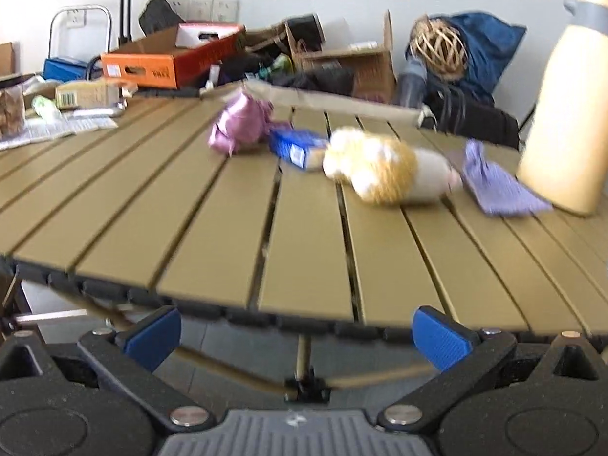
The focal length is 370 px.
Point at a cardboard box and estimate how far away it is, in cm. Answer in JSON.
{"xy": [372, 63], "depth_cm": 78.5}
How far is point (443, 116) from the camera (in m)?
0.671
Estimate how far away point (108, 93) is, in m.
0.566
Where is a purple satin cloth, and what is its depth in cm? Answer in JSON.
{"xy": [244, 123], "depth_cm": 38.7}
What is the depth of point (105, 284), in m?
0.195
